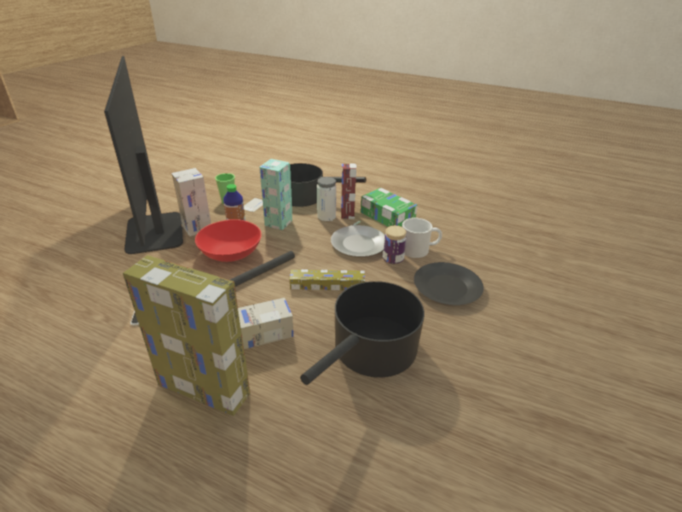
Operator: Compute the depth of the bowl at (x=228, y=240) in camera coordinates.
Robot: Approximately 1.43 m.
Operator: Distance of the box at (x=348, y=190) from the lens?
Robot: Approximately 1.51 m.
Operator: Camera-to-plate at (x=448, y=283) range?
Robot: Approximately 1.28 m.
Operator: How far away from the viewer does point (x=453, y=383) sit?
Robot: Approximately 1.00 m.
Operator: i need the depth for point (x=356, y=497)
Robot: Approximately 0.79 m.
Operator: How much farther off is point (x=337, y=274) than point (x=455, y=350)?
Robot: Approximately 0.17 m.
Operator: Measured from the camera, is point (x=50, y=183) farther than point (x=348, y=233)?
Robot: Yes.
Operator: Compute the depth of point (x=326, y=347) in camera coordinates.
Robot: Approximately 1.08 m.
